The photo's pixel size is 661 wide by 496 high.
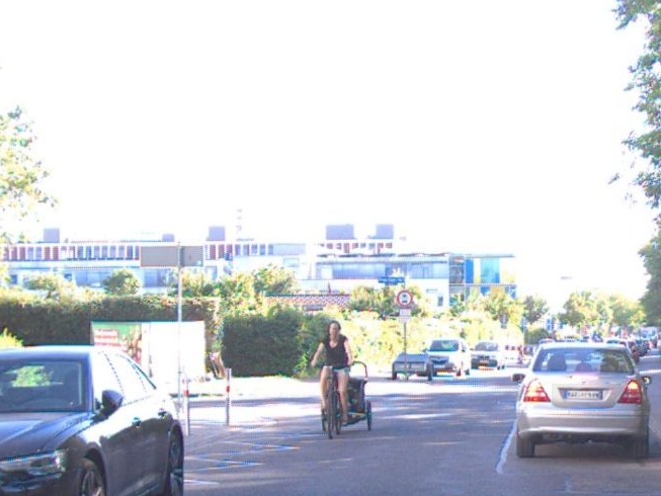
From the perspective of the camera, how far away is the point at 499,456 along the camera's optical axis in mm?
20690

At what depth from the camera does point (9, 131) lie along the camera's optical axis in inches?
1940

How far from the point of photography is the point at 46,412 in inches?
481

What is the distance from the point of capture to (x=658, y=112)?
94.9 feet

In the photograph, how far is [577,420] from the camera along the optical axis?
1941cm

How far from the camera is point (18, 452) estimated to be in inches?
443

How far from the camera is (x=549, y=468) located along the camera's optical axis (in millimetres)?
18856

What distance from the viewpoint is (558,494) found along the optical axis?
15.7 m

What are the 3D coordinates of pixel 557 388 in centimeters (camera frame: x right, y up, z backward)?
(272, -161, -1955)

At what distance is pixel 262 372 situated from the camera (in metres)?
57.5
